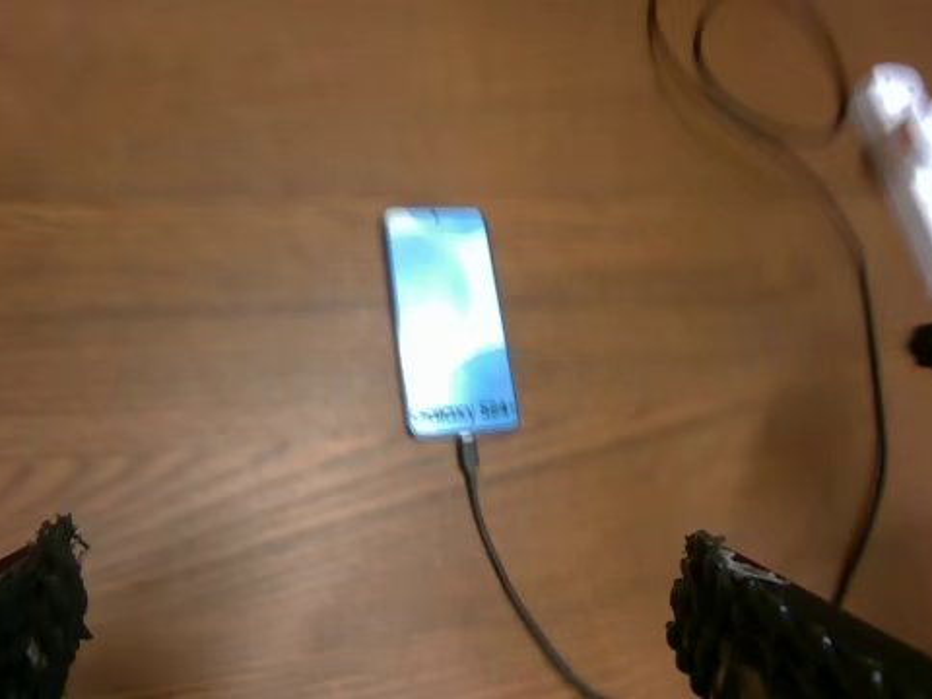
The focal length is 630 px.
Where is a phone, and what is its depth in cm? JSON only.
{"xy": [445, 288], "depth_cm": 43.2}
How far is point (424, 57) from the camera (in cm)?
49.5
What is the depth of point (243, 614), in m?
0.35
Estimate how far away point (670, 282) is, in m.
0.48
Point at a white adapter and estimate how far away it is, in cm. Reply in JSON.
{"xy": [923, 138], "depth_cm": 52.7}
